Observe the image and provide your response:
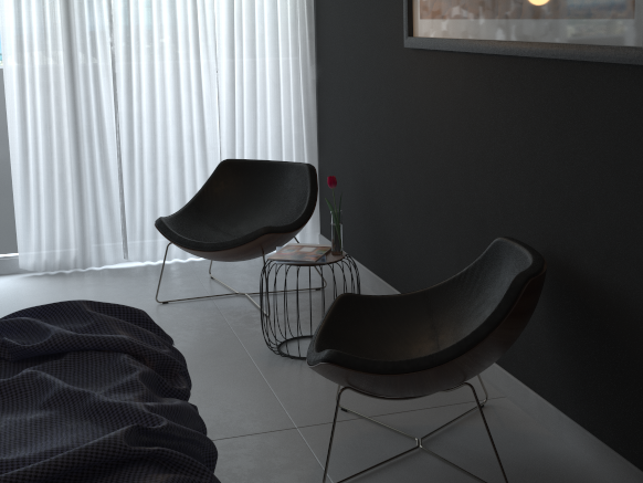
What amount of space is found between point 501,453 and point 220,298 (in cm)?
227

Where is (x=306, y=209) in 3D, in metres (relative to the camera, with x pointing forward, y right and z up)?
(5.14, -0.08, 0.17)

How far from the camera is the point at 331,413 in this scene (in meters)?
3.74

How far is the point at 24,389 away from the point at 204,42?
3.65 metres

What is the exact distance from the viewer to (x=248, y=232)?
5.38 m

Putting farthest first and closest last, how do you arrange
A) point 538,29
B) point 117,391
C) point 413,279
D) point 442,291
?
point 413,279 > point 442,291 > point 538,29 > point 117,391

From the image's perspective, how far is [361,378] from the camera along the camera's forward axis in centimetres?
303

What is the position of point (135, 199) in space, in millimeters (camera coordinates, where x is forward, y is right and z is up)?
(5940, -1124, 256)

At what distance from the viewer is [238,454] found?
3.42m

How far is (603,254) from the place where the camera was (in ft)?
10.1

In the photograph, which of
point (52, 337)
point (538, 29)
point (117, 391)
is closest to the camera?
point (117, 391)

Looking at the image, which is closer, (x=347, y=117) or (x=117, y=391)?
(x=117, y=391)

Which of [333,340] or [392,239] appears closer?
[333,340]

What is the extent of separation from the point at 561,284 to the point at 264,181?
250 centimetres

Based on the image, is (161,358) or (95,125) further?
(95,125)

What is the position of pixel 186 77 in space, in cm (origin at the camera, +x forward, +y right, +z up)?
(587, -81, 99)

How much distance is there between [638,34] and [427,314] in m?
1.32

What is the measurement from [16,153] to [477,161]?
3.00m

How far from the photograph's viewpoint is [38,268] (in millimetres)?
5857

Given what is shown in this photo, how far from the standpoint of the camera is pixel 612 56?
9.40ft

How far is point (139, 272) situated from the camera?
587cm

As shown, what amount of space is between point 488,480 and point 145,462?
1.39 metres

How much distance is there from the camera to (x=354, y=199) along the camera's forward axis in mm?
5562
